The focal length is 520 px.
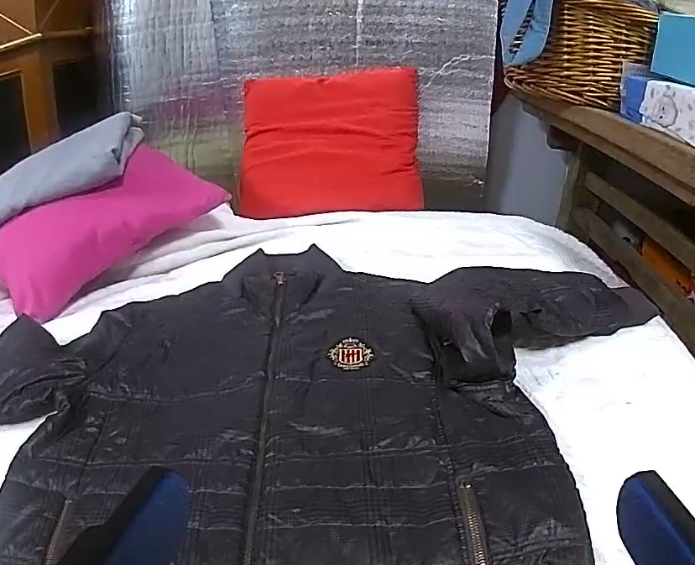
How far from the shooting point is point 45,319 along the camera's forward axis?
2.221ft

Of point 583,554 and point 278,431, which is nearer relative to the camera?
point 583,554

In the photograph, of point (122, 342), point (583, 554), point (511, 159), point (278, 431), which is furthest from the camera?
point (511, 159)

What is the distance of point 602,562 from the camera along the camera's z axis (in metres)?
0.325

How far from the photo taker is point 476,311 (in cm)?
48.4

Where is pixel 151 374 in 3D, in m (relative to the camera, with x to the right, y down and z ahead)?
(-0.220, 0.099, 0.542)

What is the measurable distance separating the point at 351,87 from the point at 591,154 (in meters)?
0.627

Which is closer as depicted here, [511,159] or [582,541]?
[582,541]

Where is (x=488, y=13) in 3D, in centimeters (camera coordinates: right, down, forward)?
(31.8, -64.4, 107.4)

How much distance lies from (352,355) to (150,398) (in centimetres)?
22.5

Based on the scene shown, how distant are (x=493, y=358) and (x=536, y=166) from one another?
958 mm

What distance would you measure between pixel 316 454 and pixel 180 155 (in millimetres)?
1064

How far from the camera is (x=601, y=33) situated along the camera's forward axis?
72.1 cm

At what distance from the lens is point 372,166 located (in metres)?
1.082

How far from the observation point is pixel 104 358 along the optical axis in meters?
0.552

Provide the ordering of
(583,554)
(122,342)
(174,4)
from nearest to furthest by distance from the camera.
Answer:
(583,554) → (122,342) → (174,4)

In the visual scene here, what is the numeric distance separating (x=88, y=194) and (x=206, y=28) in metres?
0.620

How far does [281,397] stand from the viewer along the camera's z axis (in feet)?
1.633

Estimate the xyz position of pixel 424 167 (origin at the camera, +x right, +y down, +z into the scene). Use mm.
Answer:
(189, -291, 1269)

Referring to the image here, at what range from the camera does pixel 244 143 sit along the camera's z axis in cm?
123.6

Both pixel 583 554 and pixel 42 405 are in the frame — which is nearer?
pixel 583 554

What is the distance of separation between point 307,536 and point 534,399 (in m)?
0.283

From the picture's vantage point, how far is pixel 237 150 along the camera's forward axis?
4.197 ft
